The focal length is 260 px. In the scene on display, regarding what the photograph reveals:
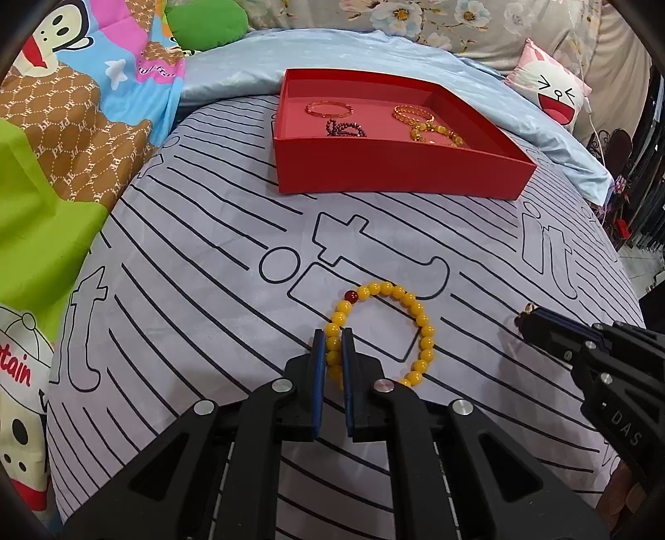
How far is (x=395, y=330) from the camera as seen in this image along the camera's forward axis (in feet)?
0.448

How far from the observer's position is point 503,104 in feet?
1.314

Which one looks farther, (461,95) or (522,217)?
(461,95)

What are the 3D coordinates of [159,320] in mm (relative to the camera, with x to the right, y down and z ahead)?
(-104, 30, 126)

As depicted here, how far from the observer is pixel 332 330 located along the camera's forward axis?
0.130 meters

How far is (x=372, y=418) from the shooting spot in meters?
0.068

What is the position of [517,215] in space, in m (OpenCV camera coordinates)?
(0.187, -0.055, 0.205)

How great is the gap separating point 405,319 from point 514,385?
88 millimetres

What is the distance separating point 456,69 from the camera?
1.904ft

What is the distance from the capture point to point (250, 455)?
49 millimetres

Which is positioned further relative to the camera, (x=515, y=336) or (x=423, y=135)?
(x=423, y=135)

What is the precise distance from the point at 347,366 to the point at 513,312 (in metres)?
0.135

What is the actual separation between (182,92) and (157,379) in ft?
1.313

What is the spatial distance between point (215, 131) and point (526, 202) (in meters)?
0.370

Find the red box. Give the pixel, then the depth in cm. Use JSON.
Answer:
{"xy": [399, 175], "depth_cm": 18.3}

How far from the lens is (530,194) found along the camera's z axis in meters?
0.232

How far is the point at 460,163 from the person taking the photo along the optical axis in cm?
17.4

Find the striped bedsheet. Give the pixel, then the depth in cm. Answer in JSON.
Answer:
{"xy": [200, 266], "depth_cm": 14.9}

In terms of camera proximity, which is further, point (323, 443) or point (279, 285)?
point (279, 285)

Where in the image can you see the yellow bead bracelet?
[429,332]
